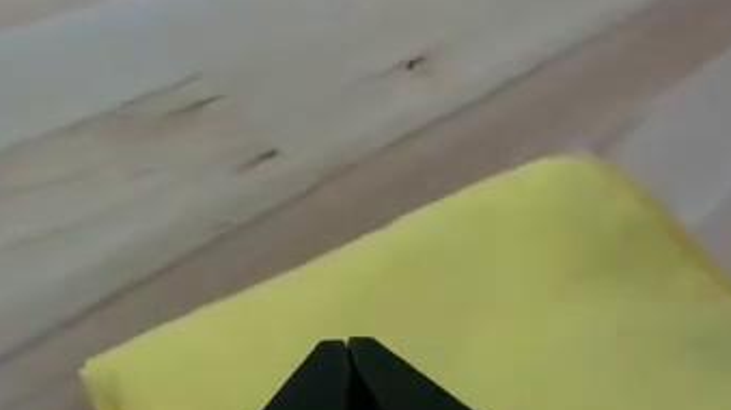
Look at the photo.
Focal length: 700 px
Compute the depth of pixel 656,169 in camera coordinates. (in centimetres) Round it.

Roughly 25 cm.

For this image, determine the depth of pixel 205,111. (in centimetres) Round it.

Roughly 20 cm from the viewpoint.

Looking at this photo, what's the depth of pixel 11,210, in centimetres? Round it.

Roughly 16 cm from the viewpoint.

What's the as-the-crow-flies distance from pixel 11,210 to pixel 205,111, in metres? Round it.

Straight line: 0.06 m.

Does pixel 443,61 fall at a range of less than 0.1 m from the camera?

No

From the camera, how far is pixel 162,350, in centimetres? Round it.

Pixel 162,350 sits about 15 cm away.

